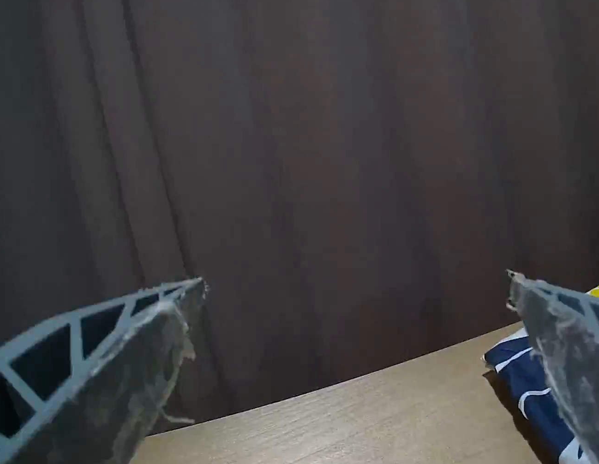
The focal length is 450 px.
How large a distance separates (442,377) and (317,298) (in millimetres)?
577

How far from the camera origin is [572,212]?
915 millimetres

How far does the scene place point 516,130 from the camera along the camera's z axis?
868 mm

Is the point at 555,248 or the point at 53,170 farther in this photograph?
the point at 555,248

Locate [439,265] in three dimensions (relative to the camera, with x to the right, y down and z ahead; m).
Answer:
(0.287, 0.078, 0.924)

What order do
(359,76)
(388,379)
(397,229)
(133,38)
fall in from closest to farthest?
(388,379) → (133,38) → (359,76) → (397,229)

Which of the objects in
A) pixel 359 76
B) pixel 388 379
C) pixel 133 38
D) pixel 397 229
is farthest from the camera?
pixel 397 229

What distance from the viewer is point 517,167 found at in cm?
88.6

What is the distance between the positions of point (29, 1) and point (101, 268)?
1.583 feet

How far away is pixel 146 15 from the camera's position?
0.76 metres

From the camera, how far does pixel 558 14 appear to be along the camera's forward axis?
0.81 meters

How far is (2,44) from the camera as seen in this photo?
73.2cm

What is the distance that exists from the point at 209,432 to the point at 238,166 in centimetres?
56.1

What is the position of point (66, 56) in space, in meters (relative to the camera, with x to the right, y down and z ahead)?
(-0.408, -0.291, 0.750)

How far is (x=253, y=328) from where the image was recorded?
0.90 m

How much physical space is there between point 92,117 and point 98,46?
0.12m

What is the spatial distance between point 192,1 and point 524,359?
2.543 ft

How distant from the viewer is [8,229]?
797 millimetres

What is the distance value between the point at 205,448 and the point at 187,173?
575 millimetres

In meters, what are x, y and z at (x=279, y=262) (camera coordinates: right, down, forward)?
(-0.040, 0.061, 0.884)

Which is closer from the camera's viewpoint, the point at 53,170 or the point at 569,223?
the point at 53,170

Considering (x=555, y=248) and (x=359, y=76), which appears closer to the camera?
(x=359, y=76)

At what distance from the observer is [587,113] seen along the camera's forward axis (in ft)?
2.84
